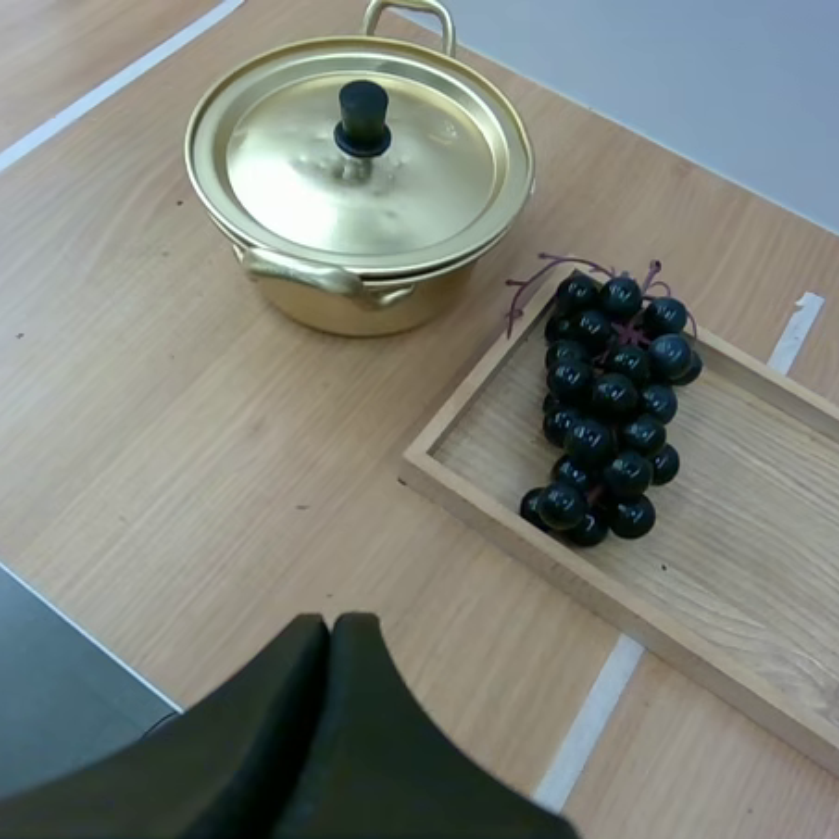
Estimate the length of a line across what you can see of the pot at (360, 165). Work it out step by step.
Actual size ≈ 16.6 cm
Edges: (289, 44), (450, 304)
Apparent size = sqrt((450 - 289)^2 + (304 - 44)^2) = 306 px
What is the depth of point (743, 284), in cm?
43.0
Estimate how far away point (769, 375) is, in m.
0.369
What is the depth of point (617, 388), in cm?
31.2
